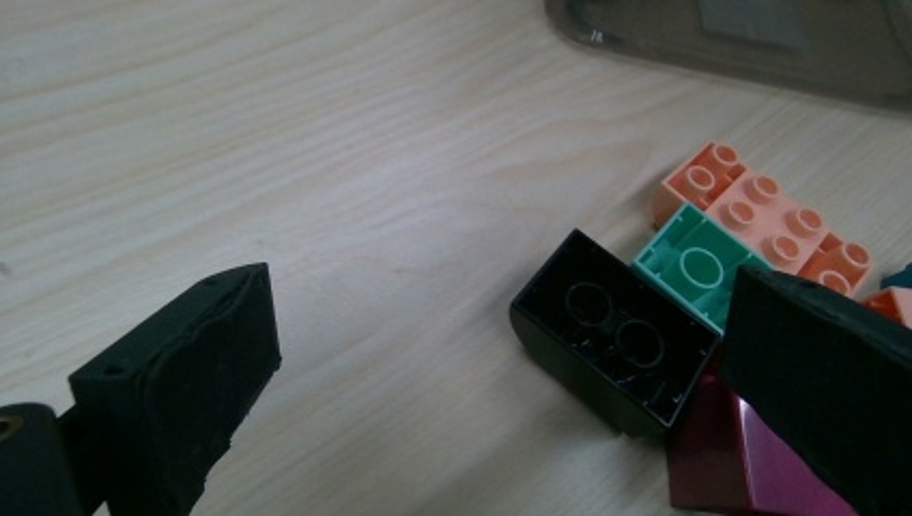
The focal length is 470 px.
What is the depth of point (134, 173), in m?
0.152
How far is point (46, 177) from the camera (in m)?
0.148
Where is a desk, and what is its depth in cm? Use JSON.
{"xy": [323, 138], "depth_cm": 16.7}
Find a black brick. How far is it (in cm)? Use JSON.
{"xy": [614, 330], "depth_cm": 12.3}
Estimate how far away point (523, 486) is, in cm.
12.2
